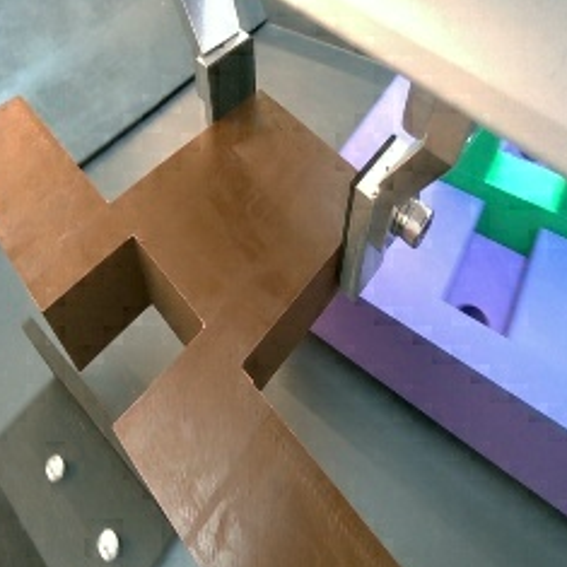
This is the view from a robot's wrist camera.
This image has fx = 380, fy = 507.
What is the depth value of the surface at [534, 553]?
7.6 inches
Of the surface at [276, 341] and the surface at [39, 433], which one is farther from the camera?
the surface at [39, 433]
Give me the range from the camera to the surface at [119, 483].
8.2 inches
